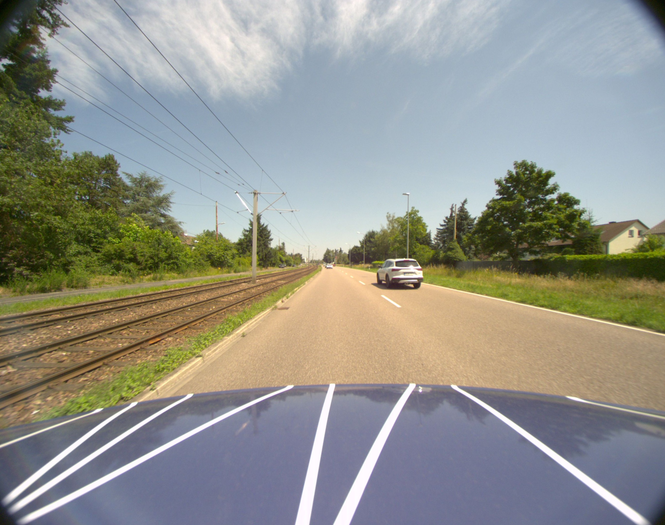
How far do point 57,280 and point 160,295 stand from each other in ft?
24.7

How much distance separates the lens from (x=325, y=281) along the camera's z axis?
22379mm

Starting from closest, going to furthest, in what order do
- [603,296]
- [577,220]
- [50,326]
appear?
[50,326]
[603,296]
[577,220]

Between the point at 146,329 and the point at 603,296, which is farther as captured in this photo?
the point at 603,296

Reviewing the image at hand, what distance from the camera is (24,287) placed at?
12.3 m

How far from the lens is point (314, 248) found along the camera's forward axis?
2972 inches

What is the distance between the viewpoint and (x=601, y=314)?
7.05m

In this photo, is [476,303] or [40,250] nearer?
[476,303]

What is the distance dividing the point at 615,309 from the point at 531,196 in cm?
1543

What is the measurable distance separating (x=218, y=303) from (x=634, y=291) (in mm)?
16759

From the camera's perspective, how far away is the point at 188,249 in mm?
28996

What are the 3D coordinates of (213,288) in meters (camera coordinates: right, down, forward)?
(-8.26, 1.83, 16.54)

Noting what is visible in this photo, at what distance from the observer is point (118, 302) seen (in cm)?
956

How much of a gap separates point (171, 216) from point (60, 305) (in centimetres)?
4150

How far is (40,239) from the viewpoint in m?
14.2

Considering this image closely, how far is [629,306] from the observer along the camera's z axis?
7960 mm

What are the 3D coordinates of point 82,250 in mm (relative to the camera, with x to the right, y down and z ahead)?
(-22217, -1034, 21106)

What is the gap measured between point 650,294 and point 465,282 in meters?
8.77

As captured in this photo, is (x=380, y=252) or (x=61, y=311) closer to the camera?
(x=61, y=311)

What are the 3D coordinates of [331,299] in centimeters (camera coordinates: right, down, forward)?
(-7, 177, 1127)

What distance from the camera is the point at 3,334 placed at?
5.82 m

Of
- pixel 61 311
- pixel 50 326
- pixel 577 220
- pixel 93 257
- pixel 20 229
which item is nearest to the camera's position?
pixel 50 326

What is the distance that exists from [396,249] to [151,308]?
43.8 metres
